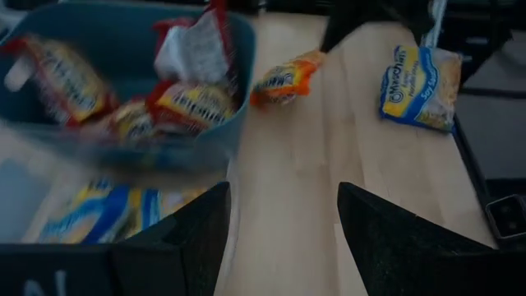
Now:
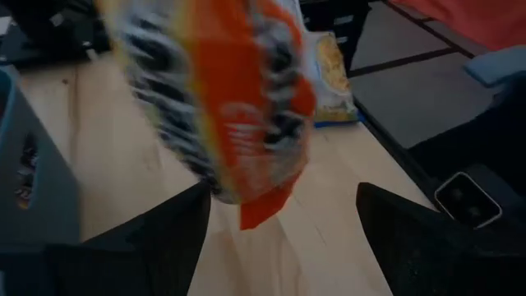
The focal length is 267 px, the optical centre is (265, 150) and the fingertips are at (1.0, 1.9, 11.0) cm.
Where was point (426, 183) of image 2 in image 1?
[484, 197]
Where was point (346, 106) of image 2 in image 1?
[445, 118]
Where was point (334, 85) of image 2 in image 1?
[443, 99]
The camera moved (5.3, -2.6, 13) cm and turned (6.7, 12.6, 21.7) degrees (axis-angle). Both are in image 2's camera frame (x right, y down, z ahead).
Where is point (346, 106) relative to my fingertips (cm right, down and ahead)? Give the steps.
Same point in image 1: (445, 118)
Lens distortion: small
Corrected for the turn = (445, 118) rotated by (-6.7, -12.6, -21.7) degrees = (353, 104)
Parallax in x = 353 - 346 = 7 px, too small to triangulate
Depth ~ 31.5 cm
Right of the camera = (x - centre x) * depth / focal length = (346 - 265) * 31.5 / 267 = 9.6 cm
Down from the camera = (y - centre y) * depth / focal length = (106 - 150) * 31.5 / 267 = -5.2 cm
Offset = (right, down, depth) - fingertips = (9.6, -5.2, 31.5) - (1.0, 1.9, 11.0) = (8.6, -7.1, 20.5) cm
Would the fingertips close on that exact spot? no
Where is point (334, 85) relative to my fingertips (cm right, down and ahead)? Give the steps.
Same point in image 1: (443, 99)
Lens distortion: small, but the point shifts too little to triangulate reliably
Depth ~ 31.2 cm
Right of the camera = (x - centre x) * depth / focal length = (334 - 265) * 31.2 / 267 = 8.1 cm
Down from the camera = (y - centre y) * depth / focal length = (85 - 150) * 31.2 / 267 = -7.6 cm
Offset = (right, down, depth) - fingertips = (8.1, -7.6, 31.2) - (1.0, 1.9, 11.0) = (7.1, -9.5, 20.2) cm
Would the fingertips close on that exact spot? no
